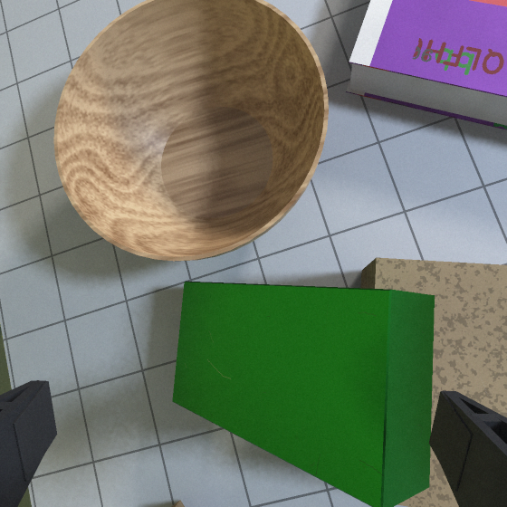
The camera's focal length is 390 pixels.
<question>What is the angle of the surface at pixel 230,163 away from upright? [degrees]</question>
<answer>90</answer>
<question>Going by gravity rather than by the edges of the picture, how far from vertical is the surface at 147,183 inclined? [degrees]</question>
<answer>40</answer>
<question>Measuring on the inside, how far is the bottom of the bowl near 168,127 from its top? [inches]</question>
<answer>2.3</answer>
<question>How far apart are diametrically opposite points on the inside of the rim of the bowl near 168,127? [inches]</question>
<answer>5.3</answer>
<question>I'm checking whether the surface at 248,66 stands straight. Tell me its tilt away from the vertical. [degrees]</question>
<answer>34</answer>
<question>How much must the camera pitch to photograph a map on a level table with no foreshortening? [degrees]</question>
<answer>13</answer>
